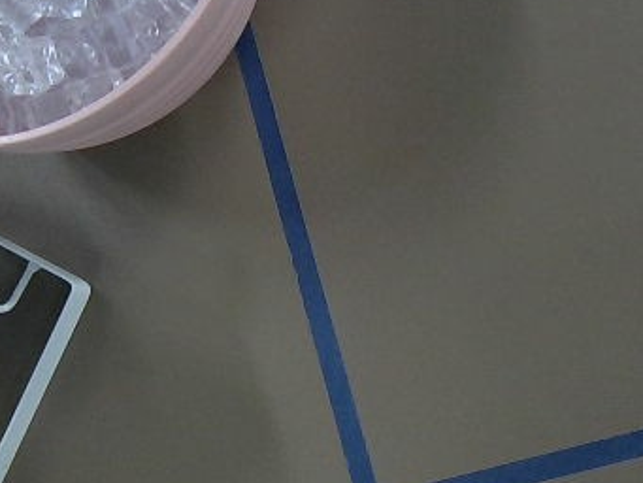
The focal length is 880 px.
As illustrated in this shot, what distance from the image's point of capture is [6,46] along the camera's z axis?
0.351 m

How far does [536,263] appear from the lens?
348mm

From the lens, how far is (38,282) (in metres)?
0.399

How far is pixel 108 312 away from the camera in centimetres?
39.3

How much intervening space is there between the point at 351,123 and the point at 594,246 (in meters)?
0.113

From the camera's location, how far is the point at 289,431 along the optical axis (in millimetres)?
364

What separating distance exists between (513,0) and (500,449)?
184mm

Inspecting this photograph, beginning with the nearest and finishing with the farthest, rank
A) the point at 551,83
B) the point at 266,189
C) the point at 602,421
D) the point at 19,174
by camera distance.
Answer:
the point at 602,421 → the point at 551,83 → the point at 266,189 → the point at 19,174

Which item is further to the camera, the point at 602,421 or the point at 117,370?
the point at 117,370

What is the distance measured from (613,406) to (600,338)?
0.027m

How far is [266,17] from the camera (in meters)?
0.394

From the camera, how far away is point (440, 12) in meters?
0.374

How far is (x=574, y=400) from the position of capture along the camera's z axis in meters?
0.337

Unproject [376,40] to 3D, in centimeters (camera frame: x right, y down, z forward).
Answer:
(2.4, -8.6, 38.0)

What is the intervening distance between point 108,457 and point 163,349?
53 millimetres

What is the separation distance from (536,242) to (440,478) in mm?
102

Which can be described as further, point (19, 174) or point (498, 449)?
point (19, 174)

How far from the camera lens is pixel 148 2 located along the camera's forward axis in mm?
339

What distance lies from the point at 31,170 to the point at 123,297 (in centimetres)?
7.7

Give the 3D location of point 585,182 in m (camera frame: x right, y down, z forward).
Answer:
(0.105, -0.024, 0.348)

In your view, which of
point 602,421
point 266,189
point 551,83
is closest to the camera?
point 602,421

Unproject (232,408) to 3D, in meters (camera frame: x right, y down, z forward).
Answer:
(-0.038, 0.071, 0.372)

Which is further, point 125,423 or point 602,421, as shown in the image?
point 125,423
